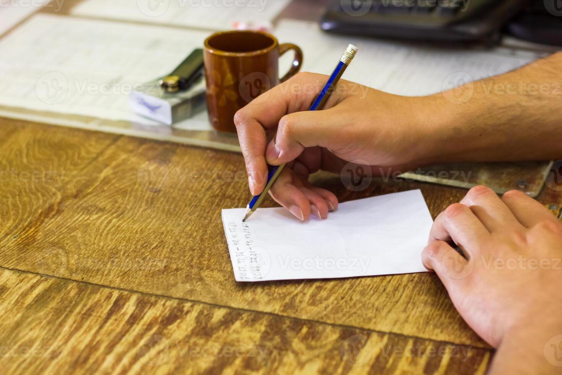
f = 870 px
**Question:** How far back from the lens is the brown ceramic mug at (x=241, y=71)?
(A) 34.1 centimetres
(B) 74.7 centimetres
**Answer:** (B)

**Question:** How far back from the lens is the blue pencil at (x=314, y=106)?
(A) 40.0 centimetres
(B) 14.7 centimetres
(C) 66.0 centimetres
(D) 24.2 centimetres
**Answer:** (C)

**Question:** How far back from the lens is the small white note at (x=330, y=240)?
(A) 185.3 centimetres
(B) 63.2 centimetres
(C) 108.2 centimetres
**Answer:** (B)

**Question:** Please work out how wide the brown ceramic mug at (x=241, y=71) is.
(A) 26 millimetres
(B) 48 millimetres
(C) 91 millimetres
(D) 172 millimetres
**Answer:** (C)

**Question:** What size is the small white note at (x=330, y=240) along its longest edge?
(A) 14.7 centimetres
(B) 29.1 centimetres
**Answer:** (A)

